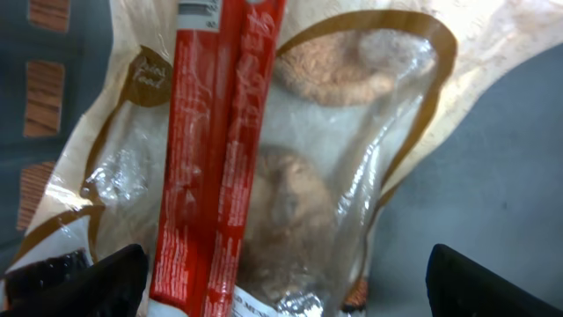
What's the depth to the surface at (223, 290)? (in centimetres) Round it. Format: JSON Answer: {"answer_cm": 9}
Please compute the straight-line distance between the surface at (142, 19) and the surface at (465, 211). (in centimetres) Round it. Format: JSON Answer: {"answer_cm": 16}
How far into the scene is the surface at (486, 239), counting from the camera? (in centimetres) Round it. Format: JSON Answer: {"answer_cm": 13}
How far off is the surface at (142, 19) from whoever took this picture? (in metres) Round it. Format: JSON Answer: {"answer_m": 0.10}
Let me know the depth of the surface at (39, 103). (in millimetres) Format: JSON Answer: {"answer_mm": 102}
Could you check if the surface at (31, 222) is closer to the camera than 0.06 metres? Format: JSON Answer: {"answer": false}
